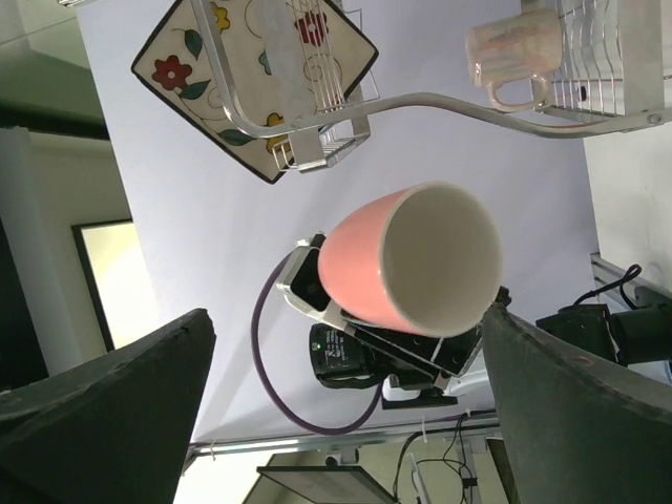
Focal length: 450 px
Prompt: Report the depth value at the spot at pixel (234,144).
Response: 55 cm.

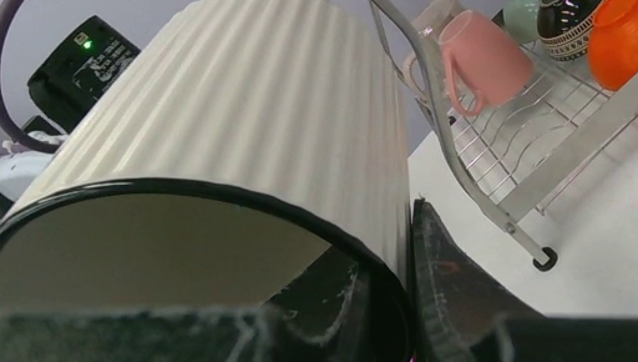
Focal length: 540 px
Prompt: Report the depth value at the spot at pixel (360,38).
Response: 15 cm.

